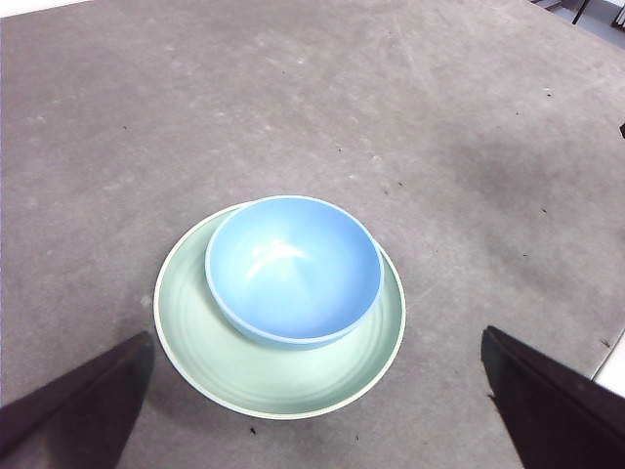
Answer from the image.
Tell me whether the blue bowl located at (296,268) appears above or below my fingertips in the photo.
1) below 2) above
2
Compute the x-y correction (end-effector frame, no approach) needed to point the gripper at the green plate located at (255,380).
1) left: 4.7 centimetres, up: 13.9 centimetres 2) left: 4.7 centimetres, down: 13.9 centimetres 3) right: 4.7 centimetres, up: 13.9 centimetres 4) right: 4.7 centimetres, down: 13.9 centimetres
2
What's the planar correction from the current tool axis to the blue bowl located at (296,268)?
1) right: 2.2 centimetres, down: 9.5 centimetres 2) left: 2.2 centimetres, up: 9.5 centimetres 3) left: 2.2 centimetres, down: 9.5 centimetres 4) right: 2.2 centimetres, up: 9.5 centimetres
3
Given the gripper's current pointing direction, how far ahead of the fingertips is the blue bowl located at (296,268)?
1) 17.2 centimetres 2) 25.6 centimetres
2
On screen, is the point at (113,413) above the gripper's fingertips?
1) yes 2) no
2
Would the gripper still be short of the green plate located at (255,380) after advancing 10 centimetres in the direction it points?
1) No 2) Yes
2
